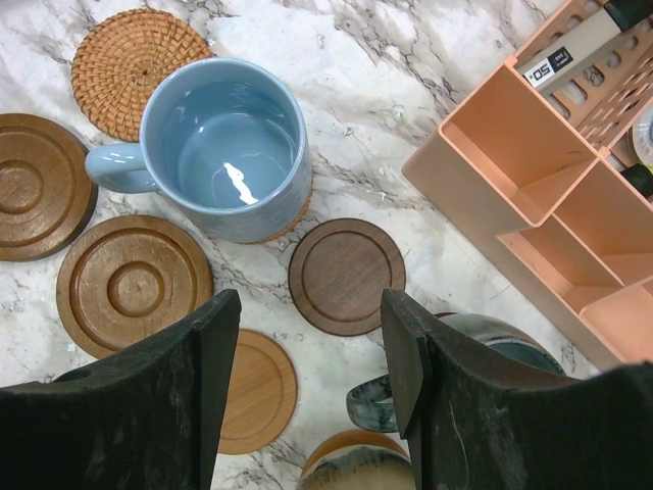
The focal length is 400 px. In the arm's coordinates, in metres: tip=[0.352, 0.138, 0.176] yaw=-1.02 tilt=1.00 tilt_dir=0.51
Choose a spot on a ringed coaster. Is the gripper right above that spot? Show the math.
Ringed coaster: at (133, 286)
Spot straight below the gripper: (301, 296)
Gap right in the picture: about -0.124 m
Gap up in the picture: about 0.008 m
Picture right, in the arm's axes = (cos(yaw), sin(yaw)) = (cos(-1.02), sin(-1.02)) = (0.523, -0.852)
Picture up, in the arm's axes = (-sin(yaw), cos(yaw)) = (0.852, 0.523)
Move = gap right * picture right + gap up * picture up = -0.124 * (0.523, -0.852) + 0.008 * (0.852, 0.523) = (-0.058, 0.110) m
New position = tip + move = (0.352, 0.138) + (-0.058, 0.110) = (0.294, 0.248) m
Distance to move = sqrt((-0.058)^2 + 0.110^2) = 0.124 m
Lined up (within 0.02 m)? 0.124 >= 0.02, so no
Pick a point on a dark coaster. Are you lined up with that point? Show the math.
Dark coaster: at (347, 276)
Spot straight below the gripper: (301, 296)
Gap right in the picture: about 0.035 m
Gap up in the picture: about 0.015 m
Picture right, in the arm's axes = (cos(yaw), sin(yaw)) = (cos(-1.02), sin(-1.02)) = (0.523, -0.852)
Picture up, in the arm's axes = (-sin(yaw), cos(yaw)) = (0.852, 0.523)
Move = gap right * picture right + gap up * picture up = 0.035 * (0.523, -0.852) + 0.015 * (0.852, 0.523) = (0.031, -0.022) m
New position = tip + move = (0.352, 0.138) + (0.031, -0.022) = (0.383, 0.116) m
Distance to move = sqrt(0.031^2 + (-0.022)^2) = 0.038 m
Lined up (within 0.02 m)? 0.038 >= 0.02, so no
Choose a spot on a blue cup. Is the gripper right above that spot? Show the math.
Blue cup: at (224, 149)
Spot straight below the gripper: (301, 296)
Gap right in the picture: about -0.057 m
Gap up in the picture: about 0.109 m
Picture right, in the arm's axes = (cos(yaw), sin(yaw)) = (cos(-1.02), sin(-1.02)) = (0.523, -0.852)
Picture up, in the arm's axes = (-sin(yaw), cos(yaw)) = (0.852, 0.523)
Move = gap right * picture right + gap up * picture up = -0.057 * (0.523, -0.852) + 0.109 * (0.852, 0.523) = (0.063, 0.106) m
New position = tip + move = (0.352, 0.138) + (0.063, 0.106) = (0.415, 0.244) m
Distance to move = sqrt(0.063^2 + 0.106^2) = 0.123 m
Lined up (within 0.02 m)? 0.123 >= 0.02, so no
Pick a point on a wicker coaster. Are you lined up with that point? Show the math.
Wicker coaster: at (133, 67)
Spot straight below the gripper: (301, 296)
Gap right in the picture: about -0.131 m
Gap up in the picture: about 0.175 m
Picture right, in the arm's axes = (cos(yaw), sin(yaw)) = (cos(-1.02), sin(-1.02)) = (0.523, -0.852)
Picture up, in the arm's axes = (-sin(yaw), cos(yaw)) = (0.852, 0.523)
Move = gap right * picture right + gap up * picture up = -0.131 * (0.523, -0.852) + 0.175 * (0.852, 0.523) = (0.081, 0.203) m
New position = tip + move = (0.352, 0.138) + (0.081, 0.203) = (0.433, 0.341) m
Distance to move = sqrt(0.081^2 + 0.203^2) = 0.219 m
Lined up (within 0.02 m)? 0.219 >= 0.02, so no
